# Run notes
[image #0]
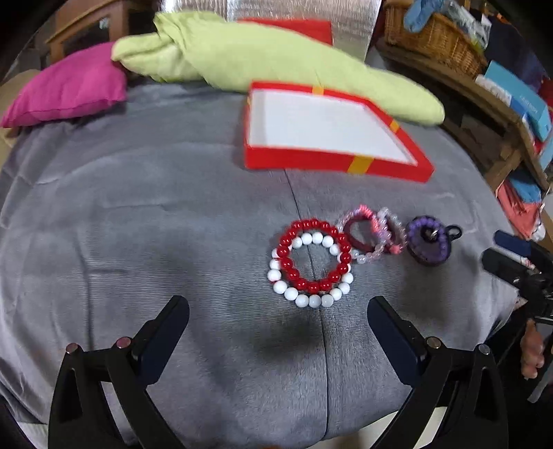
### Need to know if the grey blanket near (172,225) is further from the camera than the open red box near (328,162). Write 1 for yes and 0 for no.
0

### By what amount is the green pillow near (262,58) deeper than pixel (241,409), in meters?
~0.197 m

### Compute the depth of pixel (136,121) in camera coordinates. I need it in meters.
~0.298 m

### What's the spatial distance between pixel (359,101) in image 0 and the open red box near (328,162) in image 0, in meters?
~0.304 m

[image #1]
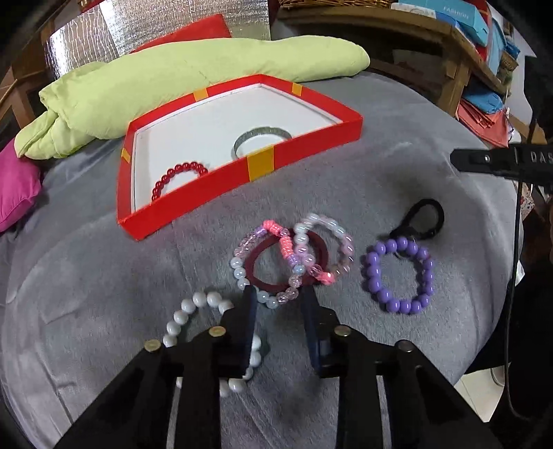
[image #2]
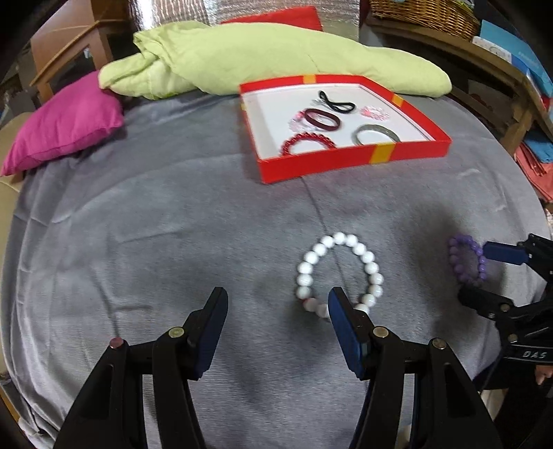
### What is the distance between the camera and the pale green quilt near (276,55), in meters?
~0.291 m

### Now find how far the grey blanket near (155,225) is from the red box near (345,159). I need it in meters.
~0.204 m

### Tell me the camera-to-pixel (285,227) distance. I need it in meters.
~0.174 m

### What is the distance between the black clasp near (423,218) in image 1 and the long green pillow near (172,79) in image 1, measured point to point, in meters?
~0.420 m

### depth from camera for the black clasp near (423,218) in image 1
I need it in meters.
~0.151 m

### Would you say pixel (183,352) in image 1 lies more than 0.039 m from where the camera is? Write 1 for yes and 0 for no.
1

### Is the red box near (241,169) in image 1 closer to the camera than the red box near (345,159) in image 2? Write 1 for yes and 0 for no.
1

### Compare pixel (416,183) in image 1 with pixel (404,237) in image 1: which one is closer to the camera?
pixel (404,237) in image 1

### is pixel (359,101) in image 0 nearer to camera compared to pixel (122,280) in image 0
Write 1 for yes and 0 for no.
0

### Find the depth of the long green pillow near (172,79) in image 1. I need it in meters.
~0.263 m

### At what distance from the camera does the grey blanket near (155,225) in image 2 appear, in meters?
~0.189 m

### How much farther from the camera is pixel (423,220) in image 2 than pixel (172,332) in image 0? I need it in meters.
0.078 m

